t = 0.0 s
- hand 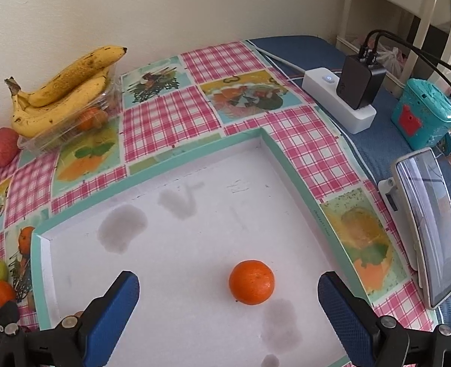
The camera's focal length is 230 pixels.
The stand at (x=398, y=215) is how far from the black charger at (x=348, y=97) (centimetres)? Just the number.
16.1
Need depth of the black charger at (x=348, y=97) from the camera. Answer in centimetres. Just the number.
25.8
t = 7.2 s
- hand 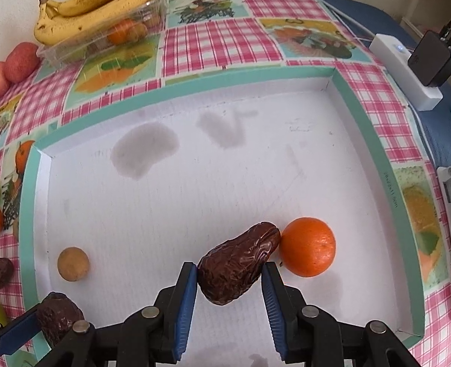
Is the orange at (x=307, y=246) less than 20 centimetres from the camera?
Yep
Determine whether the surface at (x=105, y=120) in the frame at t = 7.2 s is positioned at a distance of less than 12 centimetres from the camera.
Nope
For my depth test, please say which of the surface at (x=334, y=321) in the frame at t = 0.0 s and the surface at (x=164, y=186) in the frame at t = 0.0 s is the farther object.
surface at (x=164, y=186) in the frame at t = 0.0 s
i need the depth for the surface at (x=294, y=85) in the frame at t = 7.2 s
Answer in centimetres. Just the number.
18.8
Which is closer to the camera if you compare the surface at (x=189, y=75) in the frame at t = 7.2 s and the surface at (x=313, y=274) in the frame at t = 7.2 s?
surface at (x=313, y=274) in the frame at t = 7.2 s
